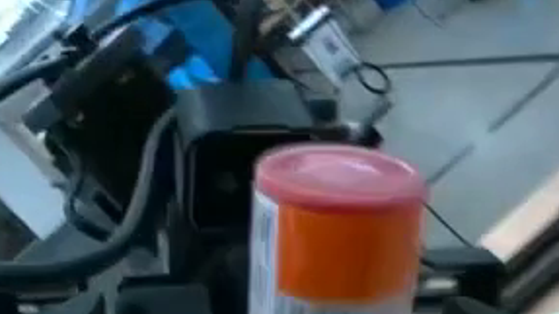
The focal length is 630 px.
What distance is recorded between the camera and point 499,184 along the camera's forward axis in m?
2.731

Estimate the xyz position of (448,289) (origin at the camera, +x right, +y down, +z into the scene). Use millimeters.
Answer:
(61, 49, 234)

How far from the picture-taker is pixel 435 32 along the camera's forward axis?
16.983 feet

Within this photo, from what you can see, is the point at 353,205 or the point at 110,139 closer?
the point at 353,205

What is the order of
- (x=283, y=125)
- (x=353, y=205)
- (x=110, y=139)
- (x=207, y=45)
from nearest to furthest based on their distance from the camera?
(x=353, y=205)
(x=283, y=125)
(x=110, y=139)
(x=207, y=45)

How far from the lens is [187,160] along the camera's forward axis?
210 millimetres

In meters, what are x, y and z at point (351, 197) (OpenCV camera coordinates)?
(0.012, 0.007, 0.114)

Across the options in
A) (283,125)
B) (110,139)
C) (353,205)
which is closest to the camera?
(353,205)

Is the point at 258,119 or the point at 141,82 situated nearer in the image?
the point at 258,119

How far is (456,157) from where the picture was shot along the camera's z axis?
3.204 m

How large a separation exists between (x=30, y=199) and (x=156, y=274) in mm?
4502

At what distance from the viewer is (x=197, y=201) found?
21.4 cm

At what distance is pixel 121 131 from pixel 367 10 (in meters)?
5.764

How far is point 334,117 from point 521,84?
11.268 ft

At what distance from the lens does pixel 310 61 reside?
5.372 meters

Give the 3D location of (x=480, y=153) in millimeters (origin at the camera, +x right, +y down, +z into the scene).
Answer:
(929, -11, 3078)

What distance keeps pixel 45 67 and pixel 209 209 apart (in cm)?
10.9

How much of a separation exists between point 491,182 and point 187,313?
2.763m

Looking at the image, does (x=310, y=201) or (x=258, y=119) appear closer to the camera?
(x=310, y=201)

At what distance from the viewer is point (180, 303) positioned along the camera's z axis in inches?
7.53

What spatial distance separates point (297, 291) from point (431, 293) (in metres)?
0.129

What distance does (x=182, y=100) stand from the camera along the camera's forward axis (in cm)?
23.4

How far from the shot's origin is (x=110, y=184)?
0.869 feet
